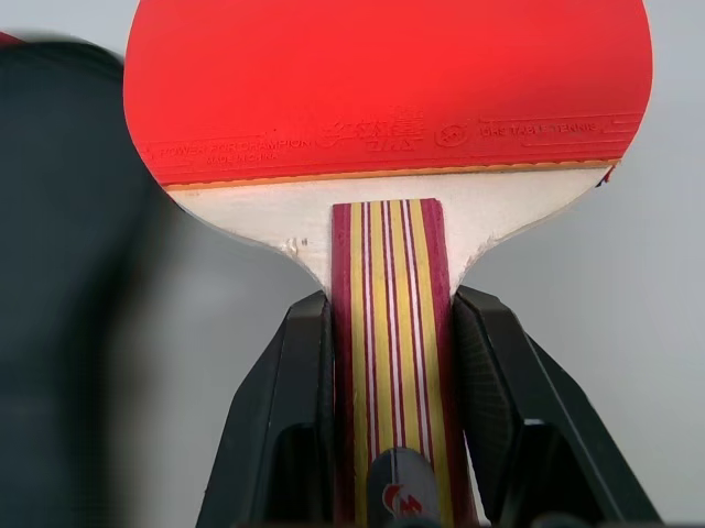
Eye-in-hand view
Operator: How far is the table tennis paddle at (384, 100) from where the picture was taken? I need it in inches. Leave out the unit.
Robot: 4.3
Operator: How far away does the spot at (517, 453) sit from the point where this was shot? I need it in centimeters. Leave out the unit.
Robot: 6.0
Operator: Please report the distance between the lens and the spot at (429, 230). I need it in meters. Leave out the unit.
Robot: 0.094
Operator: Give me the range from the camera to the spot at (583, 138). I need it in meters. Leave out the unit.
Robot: 0.104
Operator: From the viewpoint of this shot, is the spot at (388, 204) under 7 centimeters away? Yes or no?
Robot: no
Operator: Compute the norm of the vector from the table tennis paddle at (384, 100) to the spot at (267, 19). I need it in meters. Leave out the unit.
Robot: 0.040
